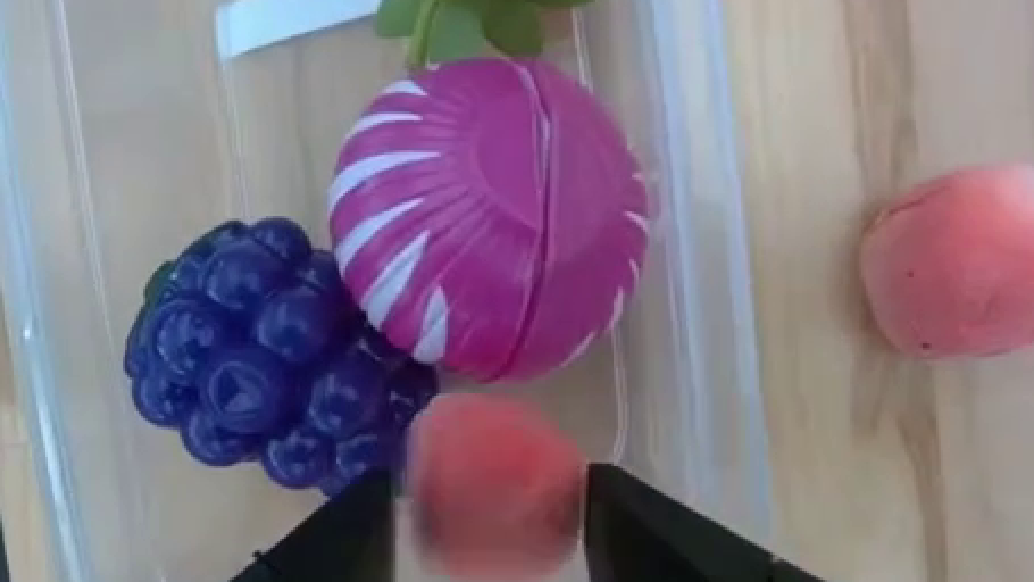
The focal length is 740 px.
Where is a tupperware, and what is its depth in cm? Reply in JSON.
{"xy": [178, 71], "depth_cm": 17.7}
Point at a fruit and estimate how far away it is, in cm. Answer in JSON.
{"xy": [991, 255], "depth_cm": 10.4}
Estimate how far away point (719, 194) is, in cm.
14.0
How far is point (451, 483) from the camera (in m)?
0.101
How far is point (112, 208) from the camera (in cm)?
18.8
